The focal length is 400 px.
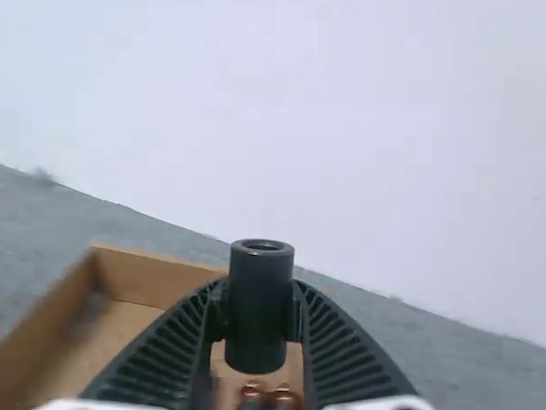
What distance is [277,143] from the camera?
0.394m

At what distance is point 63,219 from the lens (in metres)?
0.425

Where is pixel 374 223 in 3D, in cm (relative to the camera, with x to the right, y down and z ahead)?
(10.1, 1.8, 40.0)

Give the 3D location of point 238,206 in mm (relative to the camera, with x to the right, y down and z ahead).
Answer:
(-37, 1, 432)

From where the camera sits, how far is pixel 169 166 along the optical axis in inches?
17.19

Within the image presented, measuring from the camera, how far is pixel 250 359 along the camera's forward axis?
11.5 centimetres

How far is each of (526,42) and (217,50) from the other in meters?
0.256

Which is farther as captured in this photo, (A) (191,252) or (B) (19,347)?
(A) (191,252)

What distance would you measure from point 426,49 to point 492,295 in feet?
0.784

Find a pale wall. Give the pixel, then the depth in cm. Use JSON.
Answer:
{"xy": [346, 99], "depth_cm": 36.3}

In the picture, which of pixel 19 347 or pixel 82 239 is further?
pixel 82 239

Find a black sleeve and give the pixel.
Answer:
[258, 294]

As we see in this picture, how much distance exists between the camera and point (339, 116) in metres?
0.370

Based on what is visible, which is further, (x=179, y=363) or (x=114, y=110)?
(x=114, y=110)

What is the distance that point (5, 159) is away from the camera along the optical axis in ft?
1.642

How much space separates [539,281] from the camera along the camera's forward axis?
1.225 feet

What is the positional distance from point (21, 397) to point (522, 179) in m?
0.404

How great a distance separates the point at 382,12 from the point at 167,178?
26.8 centimetres

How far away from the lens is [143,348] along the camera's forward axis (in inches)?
3.46
